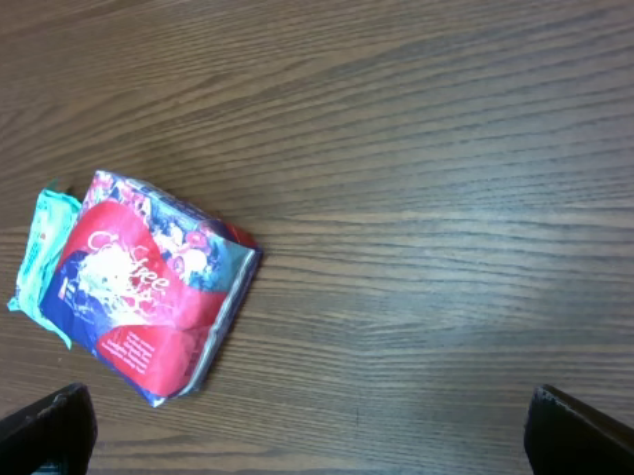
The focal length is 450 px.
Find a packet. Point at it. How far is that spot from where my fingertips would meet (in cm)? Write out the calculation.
Where the fingertips would meet: pixel (306, 409), depth: about 9.5 cm
Packet: pixel (156, 263), depth: about 29.0 cm
Forward = object depth - fingertip depth = 29.0 - 9.5 = 19.5 cm
Right of the fingertips: about -9.8 cm
Down from the fingertips: about -2.3 cm
Total distance = sqrt(forward^2 + right^2 + down^2) = sqrt(19.5^2 + (-9.8)^2 + (-2.3)^2) = 21.9 cm
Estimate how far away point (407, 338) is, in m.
0.29
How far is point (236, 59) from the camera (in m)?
0.36
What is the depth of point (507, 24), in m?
0.29
